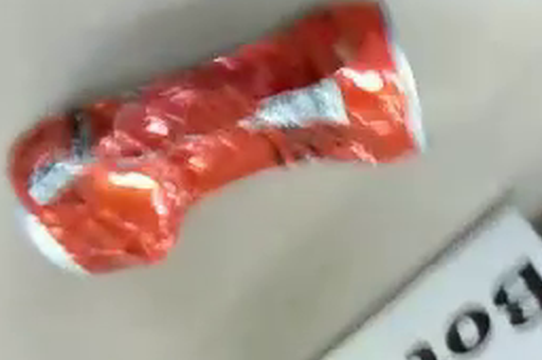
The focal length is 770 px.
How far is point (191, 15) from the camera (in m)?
0.253
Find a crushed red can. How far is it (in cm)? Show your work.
Location: (219, 132)
Edge pixels: (25, 220), (405, 65)
Span in pixels = √((405 - 25)² + (220 - 65)²) = 410 px
Real span ≈ 11.9 cm
Distance = focal length × real span / span in pixels = 770 × 11.9 / 410 = 22.3 cm
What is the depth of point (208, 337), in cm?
28.7
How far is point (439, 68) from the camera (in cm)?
25.1
